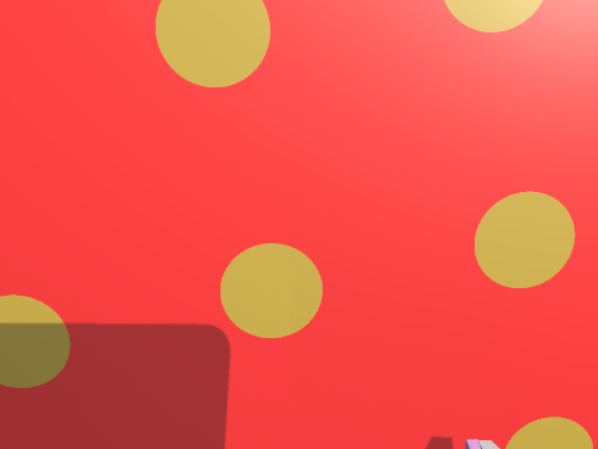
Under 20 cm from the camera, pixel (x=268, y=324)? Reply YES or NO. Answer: YES
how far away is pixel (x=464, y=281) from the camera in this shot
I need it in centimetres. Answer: 14.6 cm
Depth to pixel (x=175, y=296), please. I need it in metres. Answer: 0.144 m
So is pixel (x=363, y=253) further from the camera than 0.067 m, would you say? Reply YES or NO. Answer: YES
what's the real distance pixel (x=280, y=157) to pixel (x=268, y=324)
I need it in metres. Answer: 0.034 m
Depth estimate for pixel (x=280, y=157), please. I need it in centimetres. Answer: 13.7 cm
